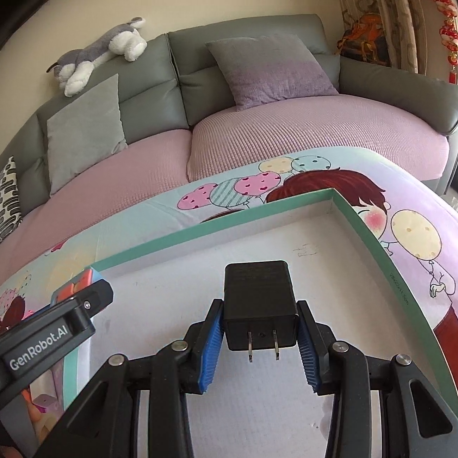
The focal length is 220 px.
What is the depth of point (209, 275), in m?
0.192
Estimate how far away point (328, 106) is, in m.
0.517
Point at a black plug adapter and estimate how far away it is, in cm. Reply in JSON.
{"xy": [260, 304], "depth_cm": 10.7}
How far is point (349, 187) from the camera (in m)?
0.235
